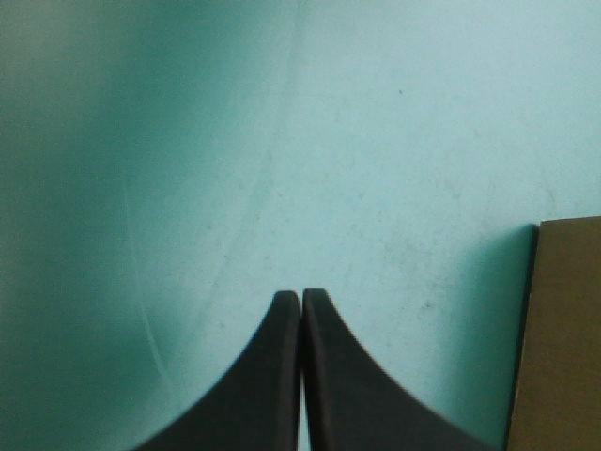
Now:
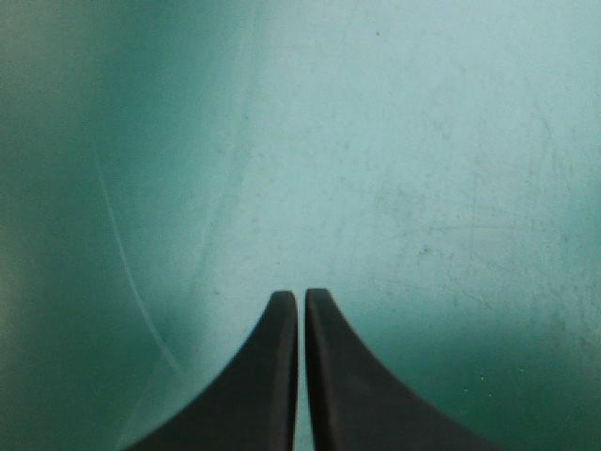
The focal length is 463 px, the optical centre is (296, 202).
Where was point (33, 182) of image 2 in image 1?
[61, 198]
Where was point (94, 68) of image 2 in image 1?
[133, 95]
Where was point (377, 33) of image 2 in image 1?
[400, 91]
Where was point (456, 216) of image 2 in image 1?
[460, 275]
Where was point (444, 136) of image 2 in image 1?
[454, 196]
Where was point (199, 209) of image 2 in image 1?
[215, 240]
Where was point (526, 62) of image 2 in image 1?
[537, 133]
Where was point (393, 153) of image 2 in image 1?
[405, 207]
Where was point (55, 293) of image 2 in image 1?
[68, 309]
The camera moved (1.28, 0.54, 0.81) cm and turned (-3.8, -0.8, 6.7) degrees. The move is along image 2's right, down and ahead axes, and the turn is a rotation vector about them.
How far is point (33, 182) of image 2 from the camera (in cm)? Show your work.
Same point in image 1: (61, 198)
Lens distortion: small
Corrected for the turn = (61, 198) rotated by (3.8, 0.8, -6.7) degrees = (68, 194)
Parallax in x = 68 − 33 = 35 px
Pixels from centre = 68 − 296 = -228 px
Depth = (focal length × move right − pixels from centre × move ahead) ÷ parallax = (463 × 1.28 − (-228) × 0.81) ÷ 35 = (592.64 − (-184.68)) ÷ 35 = 777.32 ÷ 35 = 22.2 cm
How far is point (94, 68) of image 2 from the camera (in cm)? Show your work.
Same point in image 1: (133, 95)
Lens distortion: small
Corrected for the turn = (133, 95) rotated by (3.8, 0.8, -6.7) degrees = (124, 83)
Parallax in x = 124 − 94 = 30 px
Pixels from centre = 124 − 296 = -172 px
Depth = (focal length × move right − pixels from centre × move ahead) ÷ parallax = (463 × 1.28 − (-172) × 0.81) ÷ 30 = (592.64 − (-139.32)) ÷ 30 = 731.96 ÷ 30 = 24.4 cm
